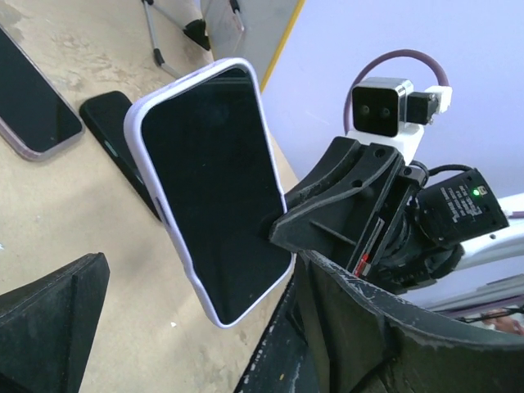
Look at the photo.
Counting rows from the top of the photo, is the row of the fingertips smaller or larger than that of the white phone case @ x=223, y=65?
larger

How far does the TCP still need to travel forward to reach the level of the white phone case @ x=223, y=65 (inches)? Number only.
3.2

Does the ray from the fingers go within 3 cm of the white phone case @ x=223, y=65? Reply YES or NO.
NO

